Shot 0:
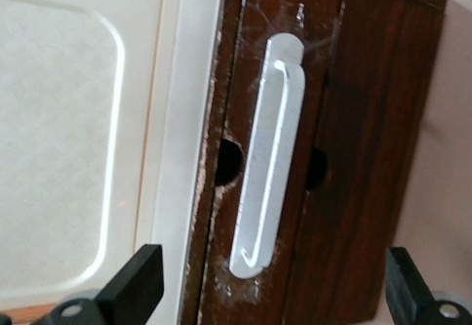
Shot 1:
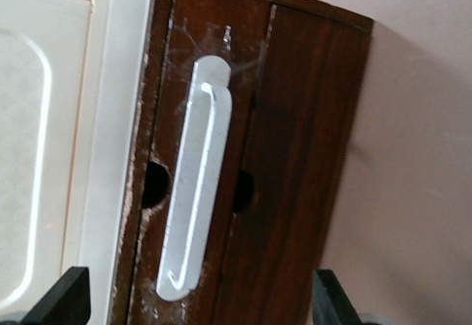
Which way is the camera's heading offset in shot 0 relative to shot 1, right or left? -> left
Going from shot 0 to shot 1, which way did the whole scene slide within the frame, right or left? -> left
